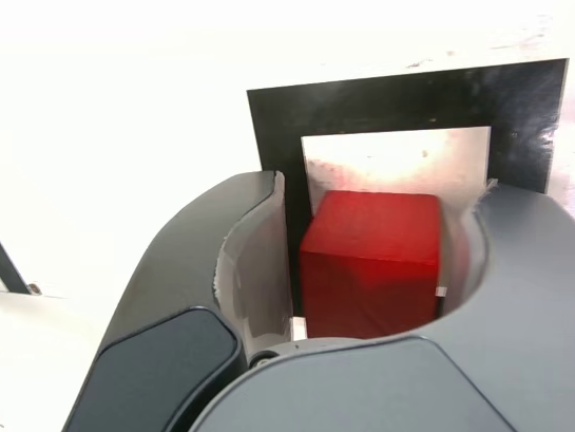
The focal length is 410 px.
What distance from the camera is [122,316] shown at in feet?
0.248

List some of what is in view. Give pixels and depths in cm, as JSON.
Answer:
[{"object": "red cube", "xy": [374, 263], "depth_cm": 11.8}]

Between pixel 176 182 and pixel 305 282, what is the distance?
0.257 feet

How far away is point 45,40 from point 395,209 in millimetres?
147

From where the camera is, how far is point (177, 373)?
0.064m

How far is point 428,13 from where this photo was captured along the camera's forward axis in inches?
4.64

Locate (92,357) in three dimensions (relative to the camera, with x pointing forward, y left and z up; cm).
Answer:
(26.7, 12.9, -9.3)

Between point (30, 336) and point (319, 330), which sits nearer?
point (319, 330)

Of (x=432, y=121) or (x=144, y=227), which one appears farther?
(x=144, y=227)

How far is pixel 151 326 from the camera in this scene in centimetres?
7.2

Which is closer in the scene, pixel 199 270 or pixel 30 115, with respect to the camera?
pixel 199 270

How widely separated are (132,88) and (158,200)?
0.161 feet

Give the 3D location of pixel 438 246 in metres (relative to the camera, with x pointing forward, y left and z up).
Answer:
(0.121, -0.044, -0.009)

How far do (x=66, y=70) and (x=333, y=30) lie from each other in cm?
10.8

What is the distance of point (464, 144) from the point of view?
13.3 centimetres

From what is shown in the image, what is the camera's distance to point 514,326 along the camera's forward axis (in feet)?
0.207

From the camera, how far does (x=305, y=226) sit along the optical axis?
167mm

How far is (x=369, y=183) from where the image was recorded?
0.491 ft
